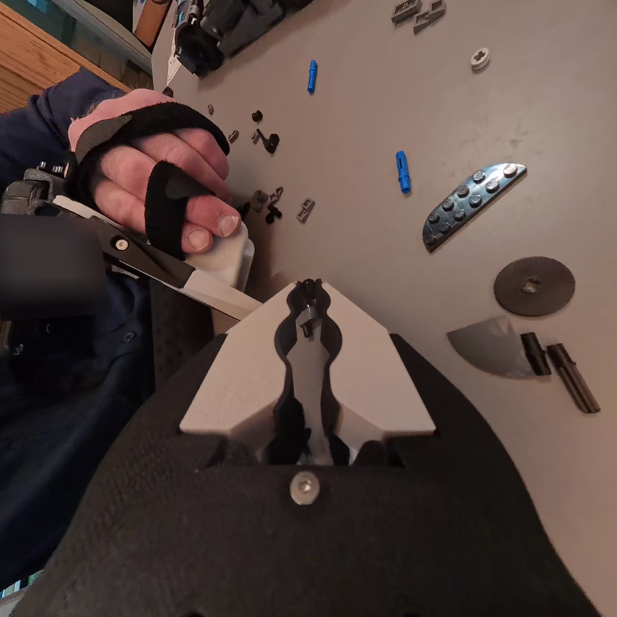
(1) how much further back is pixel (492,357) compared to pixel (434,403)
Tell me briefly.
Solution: It's 3.8 cm deeper.
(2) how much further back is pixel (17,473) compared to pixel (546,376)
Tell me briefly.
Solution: It's 11.2 cm deeper.
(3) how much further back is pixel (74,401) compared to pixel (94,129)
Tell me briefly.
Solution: It's 11.1 cm deeper.
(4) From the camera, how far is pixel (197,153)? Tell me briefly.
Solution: Roughly 16.5 cm from the viewpoint.
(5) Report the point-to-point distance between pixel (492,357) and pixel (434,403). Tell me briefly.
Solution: Looks like 5.7 cm.
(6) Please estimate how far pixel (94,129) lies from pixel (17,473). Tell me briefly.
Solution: Approximately 26.9 cm.
